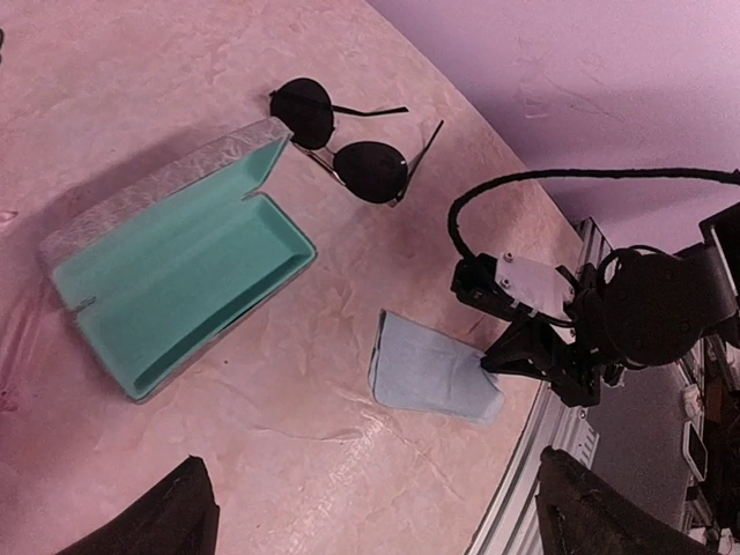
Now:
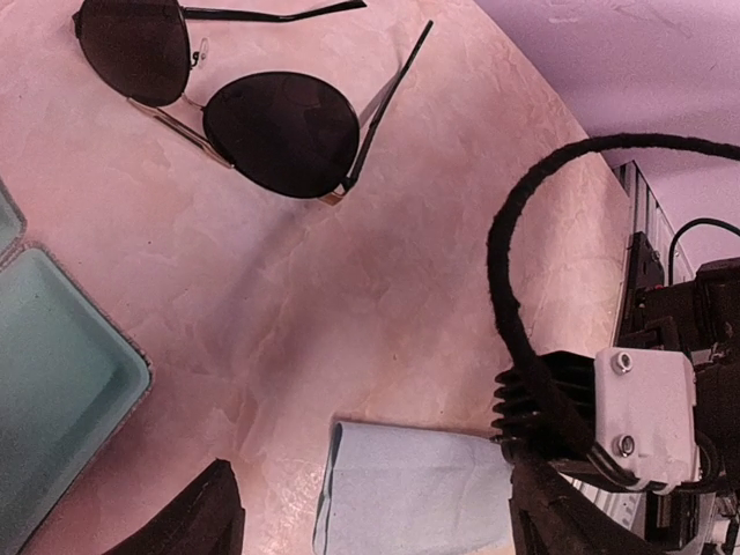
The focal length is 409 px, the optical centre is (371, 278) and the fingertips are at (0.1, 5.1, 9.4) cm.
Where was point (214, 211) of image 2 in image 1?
[335, 202]
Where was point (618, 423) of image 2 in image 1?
[503, 275]
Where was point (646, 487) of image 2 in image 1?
[519, 306]
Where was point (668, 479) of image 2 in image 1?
[533, 307]
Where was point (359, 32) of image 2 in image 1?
[402, 125]
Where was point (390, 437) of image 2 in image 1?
[411, 326]
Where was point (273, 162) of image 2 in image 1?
[365, 183]
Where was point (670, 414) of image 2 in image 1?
[539, 286]
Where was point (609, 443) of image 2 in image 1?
[498, 280]
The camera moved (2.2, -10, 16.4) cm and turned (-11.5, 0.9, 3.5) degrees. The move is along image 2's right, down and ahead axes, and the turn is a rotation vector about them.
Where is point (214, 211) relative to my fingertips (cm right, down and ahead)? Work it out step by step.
Same point in image 1: (335, 202)
Lens distortion: too large to triangulate
Depth ~ 15.4 cm
Right of the camera ~ -6.3 cm
Down from the camera ~ -2.7 cm
From the fingertips = (right, down, depth) - fingertips = (-6.3, -2.7, 15.4) - (0.1, 5.1, 9.4) = (-6.4, -7.8, 6.0) cm
Between the fingers? no
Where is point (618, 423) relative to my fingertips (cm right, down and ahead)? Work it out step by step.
Same point in image 1: (503, 275)
Lens distortion: too large to triangulate
Depth ~ 9.6 cm
Right of the camera ~ 6.9 cm
Down from the camera ~ 4.1 cm
From the fingertips = (right, down, depth) - fingertips = (6.9, 4.1, 9.6) - (0.1, 5.1, 9.4) = (6.8, -1.0, 0.2) cm
Between the fingers? no
